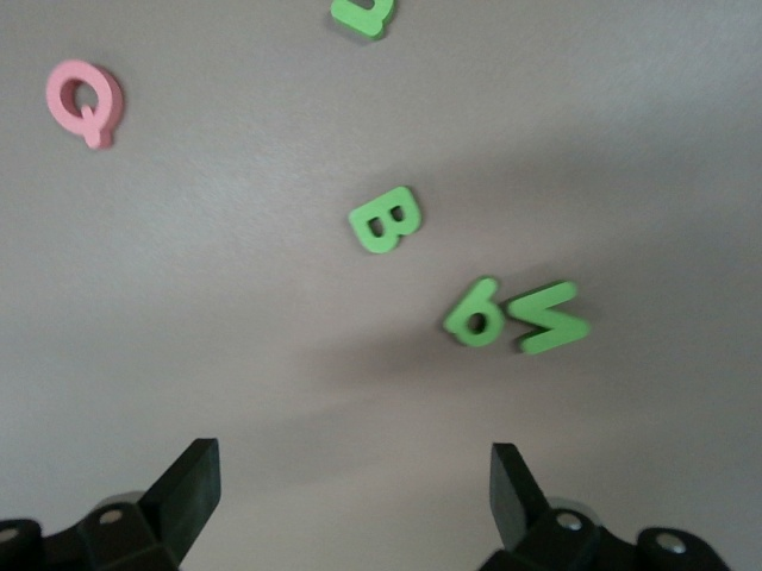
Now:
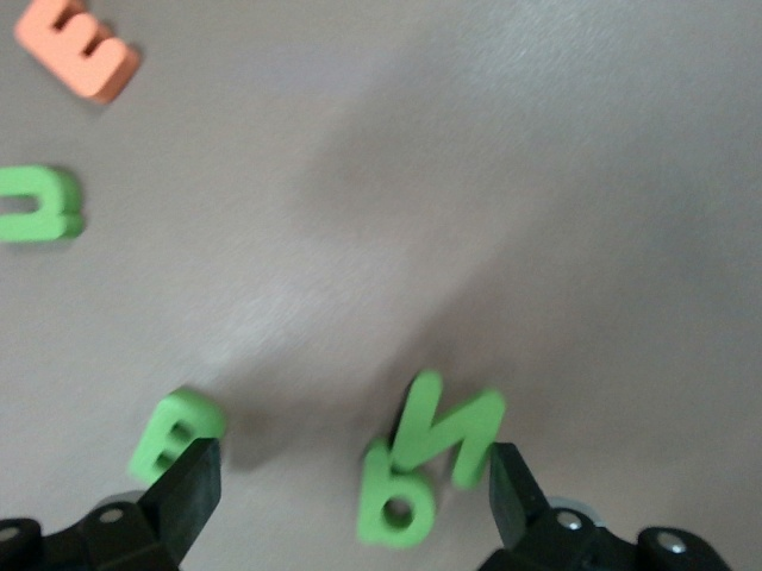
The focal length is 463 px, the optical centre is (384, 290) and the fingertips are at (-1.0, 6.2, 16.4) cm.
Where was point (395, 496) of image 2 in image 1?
[483, 313]
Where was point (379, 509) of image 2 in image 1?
[468, 315]
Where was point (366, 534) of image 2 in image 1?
[450, 325]
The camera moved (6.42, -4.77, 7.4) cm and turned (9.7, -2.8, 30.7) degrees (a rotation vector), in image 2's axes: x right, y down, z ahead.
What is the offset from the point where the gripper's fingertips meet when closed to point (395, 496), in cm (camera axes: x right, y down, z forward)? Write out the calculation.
Same point in image 1: (483, 313)
Lens distortion: small
Corrected for the turn = (483, 313) rotated by (-9.7, 2.8, -30.7) degrees = (526, 328)
Disparity in y = 328 - 496 = -168 px
Pixels from centre = 328 - 290 = 38 px
Depth = (focal length * move down - pixels from centre * move ahead) / disparity = (463 * (-4.77) - 38 * 7.4) / (-168) = (-2208.51 - 281.2) / (-168) = -2489.71 / (-168) = 14.8 cm
Right of the camera = (x - centre x) * depth / focal length = (395 - 384) * 14.8 / 463 = 0.4 cm
Down from the camera = (y - centre y) * depth / focal length = (496 - 290) * 14.8 / 463 = 6.6 cm
Offset = (right, down, depth) - fingertips = (0.4, 6.6, 14.8) - (-1.0, 6.2, 16.4) = (1.4, 0.4, -1.6) cm
Would closing now pinch that exact spot? yes
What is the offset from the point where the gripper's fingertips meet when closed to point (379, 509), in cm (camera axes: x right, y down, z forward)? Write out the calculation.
Same point in image 1: (468, 315)
Lens distortion: small
Corrected for the turn = (468, 315) rotated by (-9.7, 2.8, -30.7) degrees = (514, 338)
Disparity in y = 338 - 509 = -171 px
Pixels from centre = 338 - 290 = 48 px
Depth = (focal length * move down - pixels from centre * move ahead) / disparity = (463 * (-4.77) - 48 * 7.4) / (-171) = (-2208.51 - 355.2) / (-171) = -2563.71 / (-171) = 15.0 cm
Right of the camera = (x - centre x) * depth / focal length = (379 - 384) * 15.0 / 463 = -0.2 cm
Down from the camera = (y - centre y) * depth / focal length = (509 - 290) * 15.0 / 463 = 7.1 cm
Offset = (right, down, depth) - fingertips = (-0.2, 7.1, 15.0) - (-1.0, 6.2, 16.4) = (0.8, 0.9, -1.4) cm
Would closing now pinch that exact spot? yes
